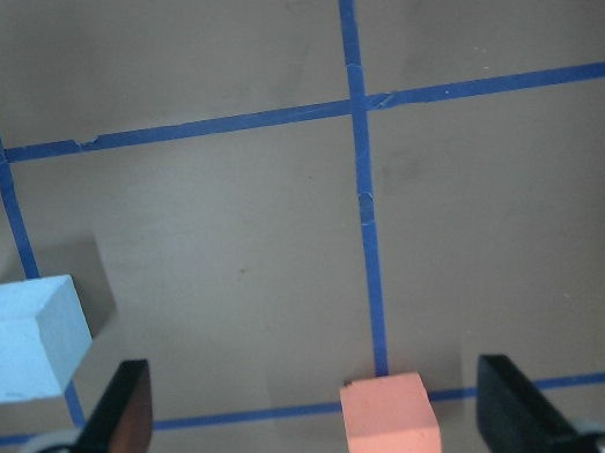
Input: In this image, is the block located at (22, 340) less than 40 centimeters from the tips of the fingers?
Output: Yes
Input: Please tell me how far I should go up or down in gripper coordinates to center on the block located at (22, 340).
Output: 6.5 centimeters down
